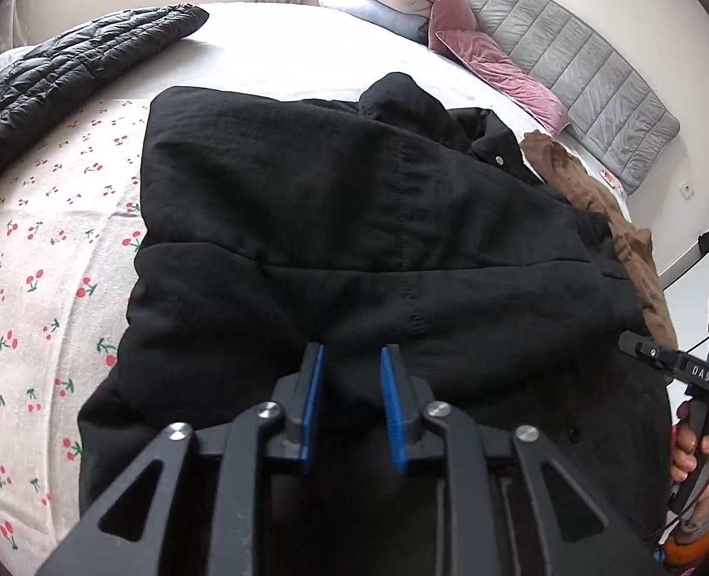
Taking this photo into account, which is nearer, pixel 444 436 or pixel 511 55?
pixel 444 436

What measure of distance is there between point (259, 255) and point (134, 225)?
103 mm

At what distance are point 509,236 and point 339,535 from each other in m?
0.20

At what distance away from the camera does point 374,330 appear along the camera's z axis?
0.375ft

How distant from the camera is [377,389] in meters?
0.11

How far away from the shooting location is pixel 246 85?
27.7 centimetres

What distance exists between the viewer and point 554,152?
442 mm

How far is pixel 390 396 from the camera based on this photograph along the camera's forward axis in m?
0.08

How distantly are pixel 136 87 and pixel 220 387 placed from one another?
368 mm

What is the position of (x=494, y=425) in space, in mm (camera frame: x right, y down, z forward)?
(73, 72, 132)

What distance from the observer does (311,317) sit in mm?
110

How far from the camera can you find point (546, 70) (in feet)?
3.11

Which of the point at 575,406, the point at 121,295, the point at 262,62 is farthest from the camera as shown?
the point at 262,62

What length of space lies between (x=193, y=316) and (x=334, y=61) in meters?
0.53

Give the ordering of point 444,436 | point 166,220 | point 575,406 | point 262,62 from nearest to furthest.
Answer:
point 444,436 < point 166,220 < point 575,406 < point 262,62

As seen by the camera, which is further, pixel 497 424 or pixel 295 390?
pixel 497 424

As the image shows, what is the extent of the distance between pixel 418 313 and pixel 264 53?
0.49 m

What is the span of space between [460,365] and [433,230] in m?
0.07

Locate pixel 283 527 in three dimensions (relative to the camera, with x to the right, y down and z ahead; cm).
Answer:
(-2.4, 8.3, 7.6)

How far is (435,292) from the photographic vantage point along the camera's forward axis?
0.13 meters

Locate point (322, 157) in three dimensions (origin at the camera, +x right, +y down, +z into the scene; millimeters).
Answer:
(-17, -69, 146)

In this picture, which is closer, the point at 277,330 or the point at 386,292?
the point at 277,330

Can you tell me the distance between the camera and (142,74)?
0.777ft
